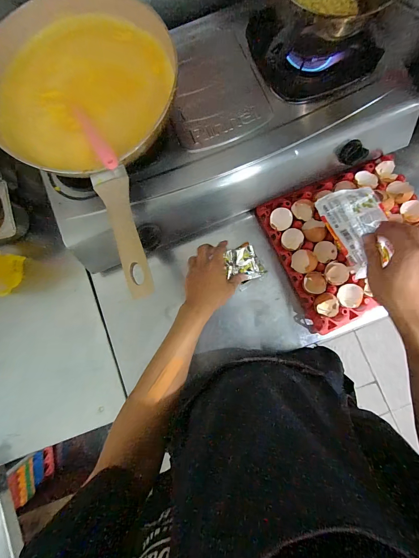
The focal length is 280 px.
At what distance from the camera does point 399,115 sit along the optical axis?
50.9cm

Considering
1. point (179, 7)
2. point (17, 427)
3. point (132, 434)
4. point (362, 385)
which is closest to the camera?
point (132, 434)

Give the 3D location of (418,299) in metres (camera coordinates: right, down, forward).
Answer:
(0.259, 0.024, 0.354)

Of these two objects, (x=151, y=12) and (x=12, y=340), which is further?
(x=12, y=340)

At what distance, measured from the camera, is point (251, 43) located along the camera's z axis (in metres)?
0.511

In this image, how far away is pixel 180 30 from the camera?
52.8 cm

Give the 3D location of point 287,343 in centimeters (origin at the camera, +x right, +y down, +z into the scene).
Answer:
(15.4, 12.5, 56.2)

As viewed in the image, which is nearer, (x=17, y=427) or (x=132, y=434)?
(x=132, y=434)

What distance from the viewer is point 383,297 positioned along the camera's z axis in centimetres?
37.3

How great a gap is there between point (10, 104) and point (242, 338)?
0.549m

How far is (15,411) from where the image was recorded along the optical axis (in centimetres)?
61.3

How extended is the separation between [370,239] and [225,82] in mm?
388

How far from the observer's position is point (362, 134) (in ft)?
1.726

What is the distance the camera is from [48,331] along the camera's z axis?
61.0cm

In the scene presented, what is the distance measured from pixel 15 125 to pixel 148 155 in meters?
0.202

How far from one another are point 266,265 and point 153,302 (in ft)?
0.825

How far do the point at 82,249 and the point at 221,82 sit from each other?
0.412 meters

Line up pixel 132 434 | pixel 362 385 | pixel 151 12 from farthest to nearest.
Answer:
pixel 362 385, pixel 151 12, pixel 132 434

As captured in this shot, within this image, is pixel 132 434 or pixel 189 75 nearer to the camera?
pixel 132 434

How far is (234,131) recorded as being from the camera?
19.63 inches

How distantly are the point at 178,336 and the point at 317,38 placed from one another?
1.825ft

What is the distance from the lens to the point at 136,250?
36.5 cm

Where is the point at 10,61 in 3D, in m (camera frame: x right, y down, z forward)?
(-0.301, -0.330, 0.405)
